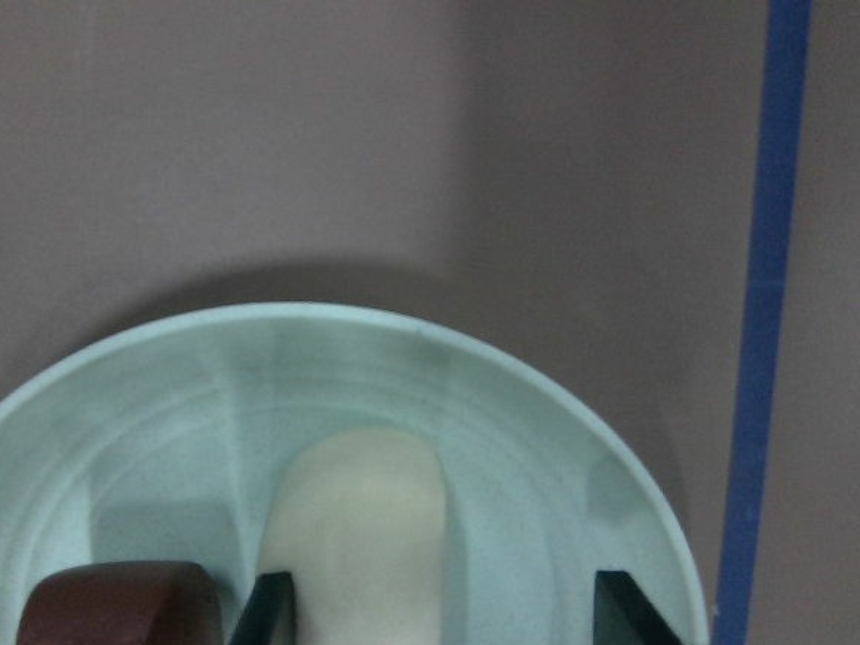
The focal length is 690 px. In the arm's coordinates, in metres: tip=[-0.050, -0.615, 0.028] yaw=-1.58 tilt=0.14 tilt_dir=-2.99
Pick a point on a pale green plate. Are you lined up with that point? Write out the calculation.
Pale green plate: pixel (150, 448)
Spot straight below the gripper: (442, 604)
Gap right in the image ≈ -0.071 m
Gap up in the image ≈ 0.031 m
Image right, in the arm's axes = (cos(yaw), sin(yaw)) = (cos(-1.58), sin(-1.58)) = (-0.009, -1.000)
Image up, in the arm's axes = (-sin(yaw), cos(yaw)) = (1.000, -0.009)
Move = gap right · image right + gap up · image up = -0.071 · (-0.009, -1.000) + 0.031 · (1.000, -0.009) = (0.032, 0.071) m
New position = tip + move = (-0.050, -0.615) + (0.032, 0.071) = (-0.018, -0.544) m
Distance to move = √(0.032² + 0.071²) = 0.078 m
Lined up (within 0.02 m)? 0.078 ≥ 0.02, so no
